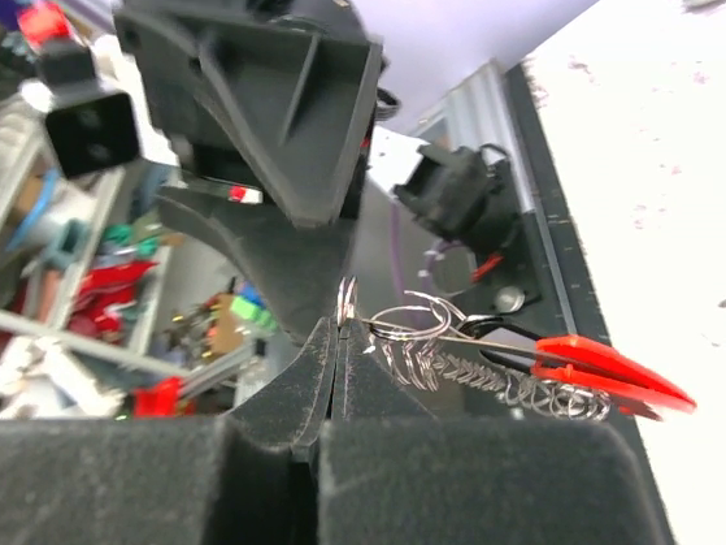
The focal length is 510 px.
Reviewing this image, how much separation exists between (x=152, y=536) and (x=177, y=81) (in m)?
0.198

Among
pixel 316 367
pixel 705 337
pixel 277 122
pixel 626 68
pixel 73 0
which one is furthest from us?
pixel 73 0

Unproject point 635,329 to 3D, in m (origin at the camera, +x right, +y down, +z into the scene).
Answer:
(0.233, 0.049, 0.434)

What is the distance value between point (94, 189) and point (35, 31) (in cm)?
220.3

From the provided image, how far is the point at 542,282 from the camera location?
1.694 ft

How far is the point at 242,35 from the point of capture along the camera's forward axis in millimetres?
176

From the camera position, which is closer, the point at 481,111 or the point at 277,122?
the point at 277,122

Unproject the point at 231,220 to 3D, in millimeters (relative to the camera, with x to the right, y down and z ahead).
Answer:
(-59, -24, 231)

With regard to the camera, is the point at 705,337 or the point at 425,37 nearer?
the point at 705,337

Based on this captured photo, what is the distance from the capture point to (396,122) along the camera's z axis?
81.5cm

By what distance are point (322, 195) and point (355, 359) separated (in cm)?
5.2

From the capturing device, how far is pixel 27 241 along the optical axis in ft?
6.297

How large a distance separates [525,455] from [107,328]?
6.982 ft

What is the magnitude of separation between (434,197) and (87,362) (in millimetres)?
1757

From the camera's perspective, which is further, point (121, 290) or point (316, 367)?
point (121, 290)

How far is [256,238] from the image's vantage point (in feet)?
0.735

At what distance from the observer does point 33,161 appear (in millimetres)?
1966

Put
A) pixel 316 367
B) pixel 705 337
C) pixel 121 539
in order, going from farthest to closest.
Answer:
pixel 705 337
pixel 316 367
pixel 121 539

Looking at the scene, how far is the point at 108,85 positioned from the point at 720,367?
44.0 centimetres

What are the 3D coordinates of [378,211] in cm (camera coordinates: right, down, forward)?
(2.4, -9.5, 78.8)

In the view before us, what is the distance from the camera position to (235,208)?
236mm

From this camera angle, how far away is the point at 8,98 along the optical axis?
2.062 meters

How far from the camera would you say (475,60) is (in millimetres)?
725
